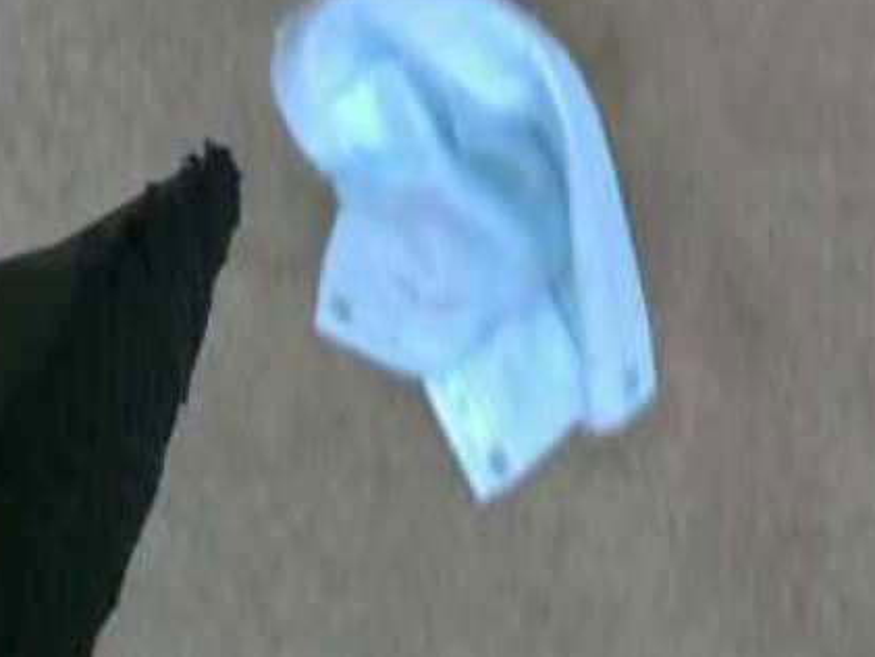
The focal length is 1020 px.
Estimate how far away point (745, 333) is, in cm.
32.2
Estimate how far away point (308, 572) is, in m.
0.299
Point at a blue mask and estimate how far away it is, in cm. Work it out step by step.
Location: (468, 217)
Edges: (325, 254), (620, 193)
Apparent span = √((620 - 325)² + (254 - 193)²) = 301 px
Physical span ≈ 8.6 cm
Distance from the camera = focal length · physical span / apparent span = 1020 · 8.6 / 301 = 29.1 cm
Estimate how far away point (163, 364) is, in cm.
10.3
